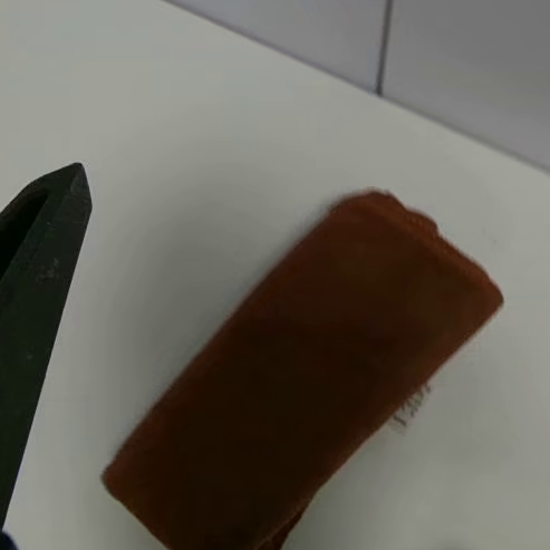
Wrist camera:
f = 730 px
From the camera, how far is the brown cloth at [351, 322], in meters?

roughly 0.358 m

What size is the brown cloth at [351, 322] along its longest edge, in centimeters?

roughly 19.4 cm

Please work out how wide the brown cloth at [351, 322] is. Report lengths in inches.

roughly 3.5 in

